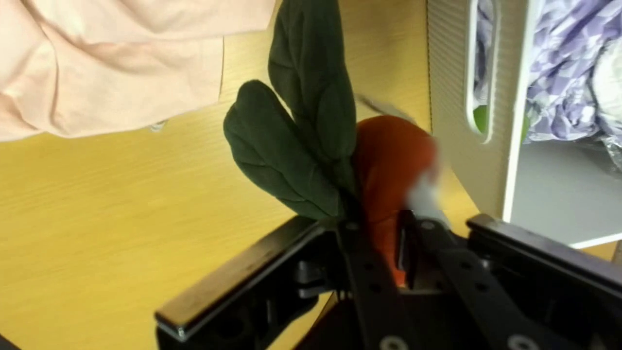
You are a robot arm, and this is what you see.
Tell me the distance between the camera and the spot at <158, 192>. [cm] Use a full sentence. Answer: Along the camera's viewing axis, the spot at <158, 192> is 40.2 cm out.
Tell me the distance between the camera and the spot at <221, 168>. [cm] Use a full sentence. Answer: Along the camera's viewing axis, the spot at <221, 168> is 39.3 cm out.
Tell me the distance between the camera and the spot at <76, 279>. [cm] Use a full sentence. Answer: Along the camera's viewing axis, the spot at <76, 279> is 46.4 cm out.
Tell me the distance between the camera and the spot at <360, 190>. [cm] Use a full sentence. Answer: Along the camera's viewing axis, the spot at <360, 190> is 14.9 cm out.
Tell me the distance between the camera and the spot at <206, 335>. [cm] Use a full sentence. Answer: Along the camera's viewing axis, the spot at <206, 335> is 8.2 cm out.
Tell me the distance between the camera and the spot at <587, 33>. [cm] Use a full sentence. Answer: Along the camera's viewing axis, the spot at <587, 33> is 24.2 cm out.
Is it more than 63 cm from the camera to the spot at <607, 136>? Answer: No
